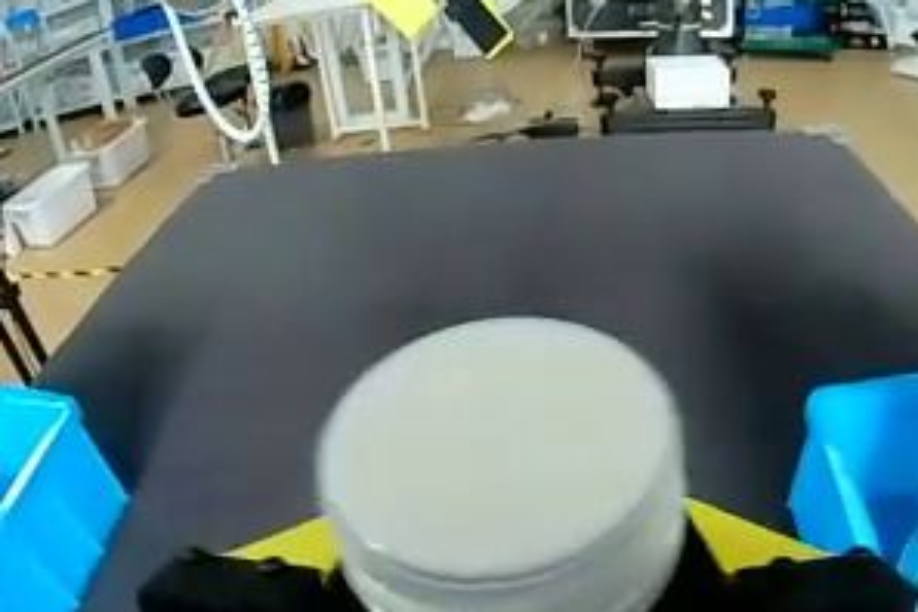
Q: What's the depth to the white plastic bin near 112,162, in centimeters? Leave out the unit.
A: 259.2
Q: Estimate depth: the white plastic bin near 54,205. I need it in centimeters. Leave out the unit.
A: 217.5
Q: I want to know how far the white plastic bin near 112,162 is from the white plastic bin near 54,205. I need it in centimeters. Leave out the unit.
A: 48.6
